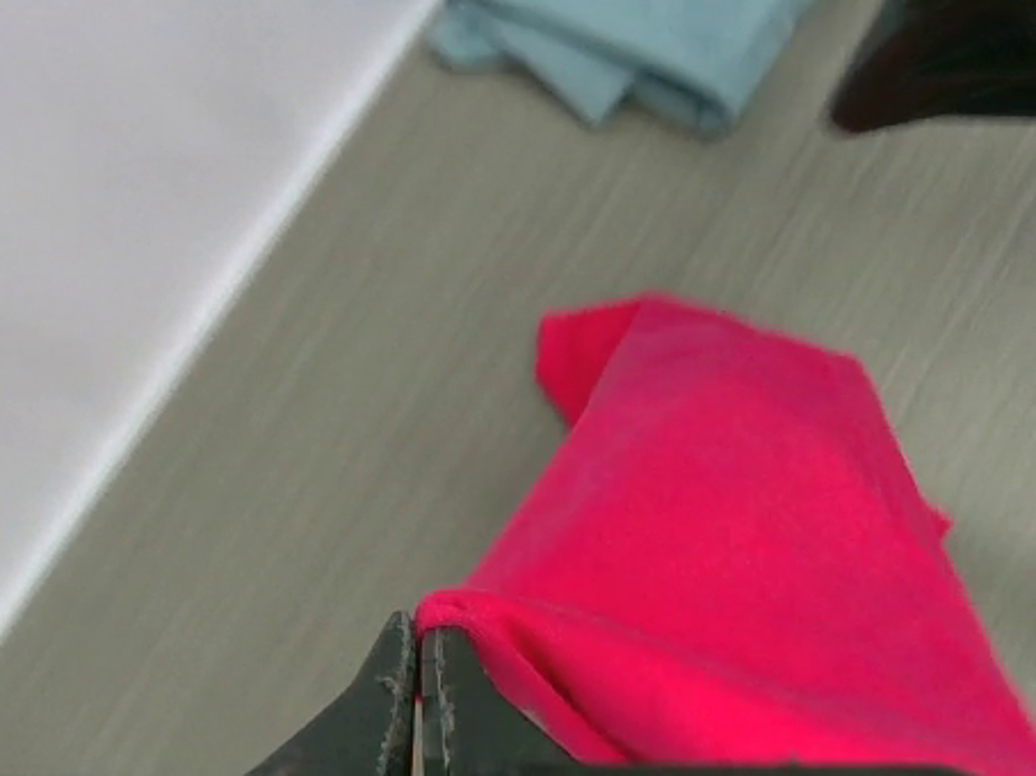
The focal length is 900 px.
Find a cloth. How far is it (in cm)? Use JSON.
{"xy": [683, 42], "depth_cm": 53.8}
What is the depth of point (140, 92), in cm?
50.4
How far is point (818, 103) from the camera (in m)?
0.55
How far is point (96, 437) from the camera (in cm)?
61.0
